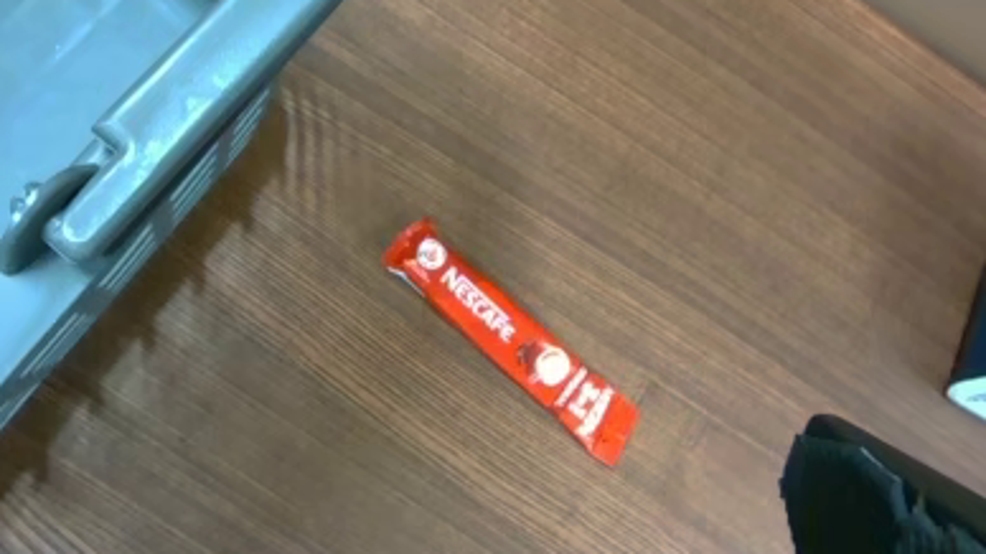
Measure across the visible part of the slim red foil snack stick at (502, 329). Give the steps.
Real span ~ 15.7 cm
Edges: (399, 235), (627, 442)
Apparent span = sqrt((627 - 399)**2 + (442 - 235)**2) = 308 px
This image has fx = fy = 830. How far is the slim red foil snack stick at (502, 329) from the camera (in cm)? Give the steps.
Distance = focal length * real span / apparent span = 830 * 15.7 / 308 = 42.3 cm
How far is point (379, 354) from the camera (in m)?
0.42
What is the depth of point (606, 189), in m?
0.46
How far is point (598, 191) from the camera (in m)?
0.46
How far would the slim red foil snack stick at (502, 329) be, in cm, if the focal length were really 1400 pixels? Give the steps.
Distance = focal length * real span / apparent span = 1400 * 15.7 / 308 = 71.4 cm
